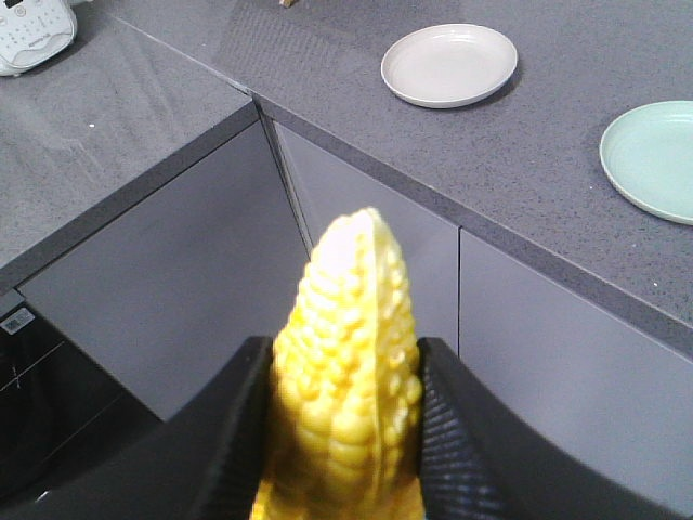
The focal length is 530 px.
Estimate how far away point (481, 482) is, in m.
0.073
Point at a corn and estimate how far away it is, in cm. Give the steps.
Position in the image: (344, 406)
Edge pixels: (273, 364), (417, 364)
Apparent size = 417 - 273 = 144 px
True size: about 2.9 cm
Depth = focal length * true size / apparent size = 530 * 2.9 / 144 = 10.7 cm
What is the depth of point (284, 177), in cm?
102.1
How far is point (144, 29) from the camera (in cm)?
105.6
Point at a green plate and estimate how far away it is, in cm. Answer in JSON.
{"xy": [645, 146], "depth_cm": 63.9}
